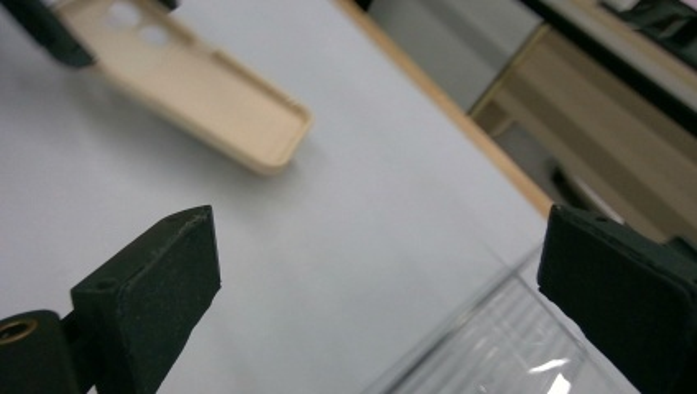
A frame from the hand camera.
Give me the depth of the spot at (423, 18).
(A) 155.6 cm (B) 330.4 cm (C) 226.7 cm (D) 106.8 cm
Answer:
(A)
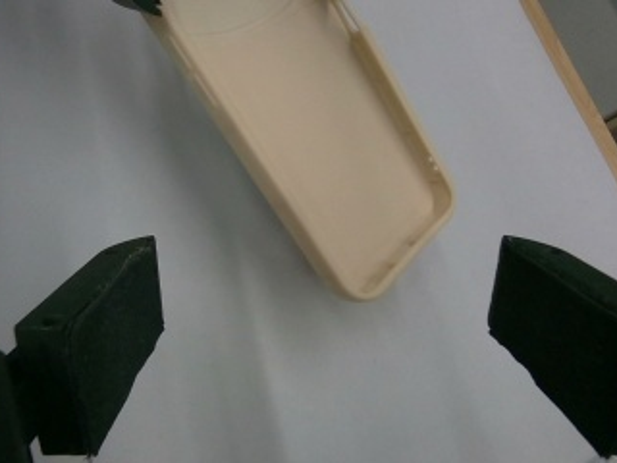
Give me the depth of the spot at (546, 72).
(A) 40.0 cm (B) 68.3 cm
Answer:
(A)
